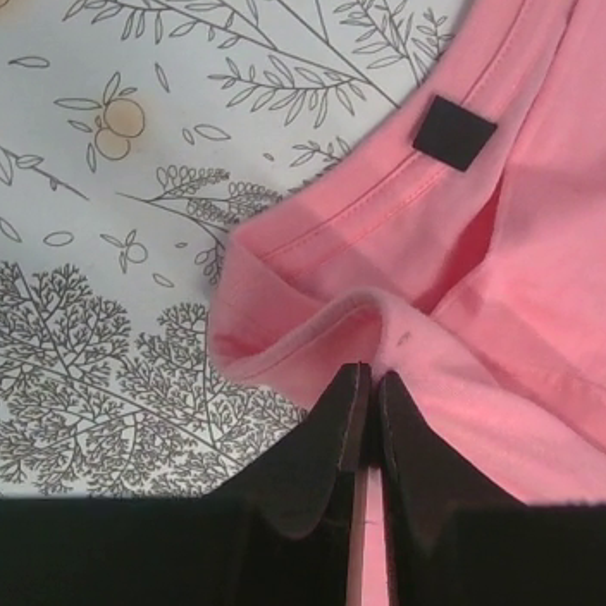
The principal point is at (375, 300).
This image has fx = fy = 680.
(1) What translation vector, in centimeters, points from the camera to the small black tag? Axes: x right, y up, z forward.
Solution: 2.1, 4.7, 19.0
